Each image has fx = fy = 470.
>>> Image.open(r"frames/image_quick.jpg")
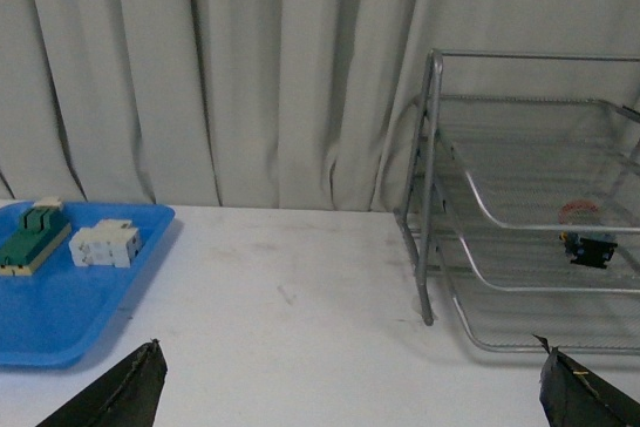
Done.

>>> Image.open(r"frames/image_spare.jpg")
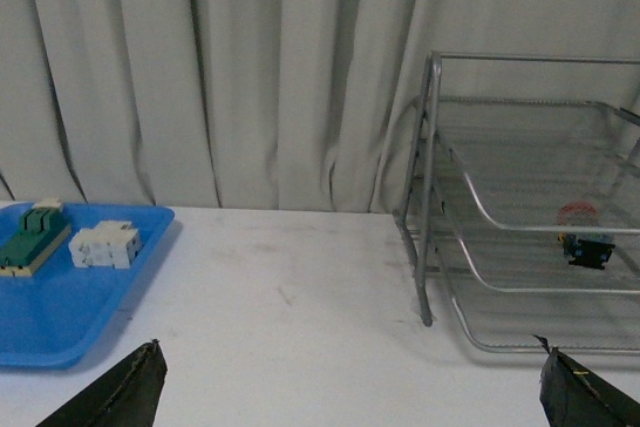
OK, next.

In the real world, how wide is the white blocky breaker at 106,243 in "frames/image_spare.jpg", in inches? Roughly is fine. I'd say 4 in.
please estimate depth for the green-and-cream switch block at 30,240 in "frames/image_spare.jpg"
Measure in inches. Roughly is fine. 24 in from the camera.
